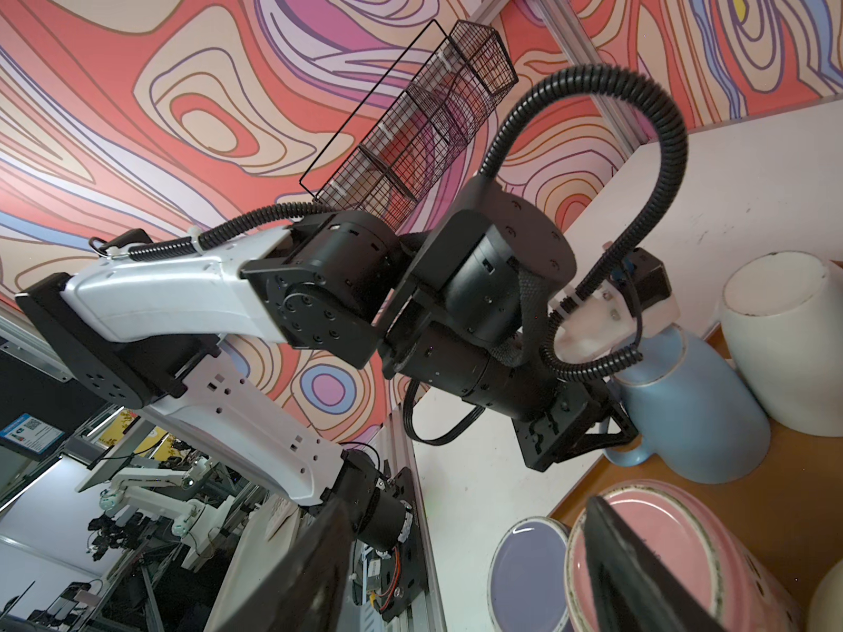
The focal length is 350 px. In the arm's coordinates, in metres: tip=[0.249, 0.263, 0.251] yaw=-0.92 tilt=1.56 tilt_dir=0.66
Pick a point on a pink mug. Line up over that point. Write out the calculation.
Pink mug: at (707, 558)
Spot straight below the gripper: below the picture
Offset right in the picture ≈ 0.036 m
Offset up in the picture ≈ 0.026 m
Picture right, in the arm's axes = (cos(yaw), sin(yaw)) = (cos(-0.92), sin(-0.92)) = (0.606, -0.796)
Picture up, in the arm's axes = (-sin(yaw), cos(yaw)) = (0.796, 0.606)
Move = offset right · picture right + offset up · picture up = 0.036 · (0.606, -0.796) + 0.026 · (0.796, 0.606) = (0.043, -0.013) m
Goal = tip + move = (0.249, 0.263) + (0.043, -0.013) = (0.292, 0.250) m
Distance to move = √(0.043² + (-0.013)²) = 0.045 m
Already lined up (within 0.02 m)? 0.045 ≥ 0.02, so no
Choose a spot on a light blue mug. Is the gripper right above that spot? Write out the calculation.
Light blue mug: at (696, 413)
Spot straight below the gripper: below the picture
Offset right in the picture ≈ 0.070 m
Offset up in the picture ≈ 0.117 m
Picture right, in the arm's axes = (cos(yaw), sin(yaw)) = (cos(-0.92), sin(-0.92)) = (0.606, -0.796)
Picture up, in the arm's axes = (-sin(yaw), cos(yaw)) = (0.796, 0.606)
Move = offset right · picture right + offset up · picture up = 0.070 · (0.606, -0.796) + 0.117 · (0.796, 0.606) = (0.136, 0.015) m
Goal = tip + move = (0.249, 0.263) + (0.136, 0.015) = (0.385, 0.278) m
Distance to move = √(0.136² + 0.015²) = 0.137 m
Lined up (within 0.02 m)? 0.137 ≥ 0.02, so no
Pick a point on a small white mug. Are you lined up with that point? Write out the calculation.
Small white mug: at (802, 334)
Spot straight below the gripper: below the picture
Offset right in the picture ≈ 0.138 m
Offset up in the picture ≈ 0.110 m
Picture right, in the arm's axes = (cos(yaw), sin(yaw)) = (cos(-0.92), sin(-0.92)) = (0.606, -0.796)
Picture up, in the arm's axes = (-sin(yaw), cos(yaw)) = (0.796, 0.606)
Move = offset right · picture right + offset up · picture up = 0.138 · (0.606, -0.796) + 0.110 · (0.796, 0.606) = (0.171, -0.043) m
Goal = tip + move = (0.249, 0.263) + (0.171, -0.043) = (0.420, 0.220) m
Distance to move = √(0.171² + (-0.043)²) = 0.176 m
Lined up (within 0.02 m)? 0.176 ≥ 0.02, so no
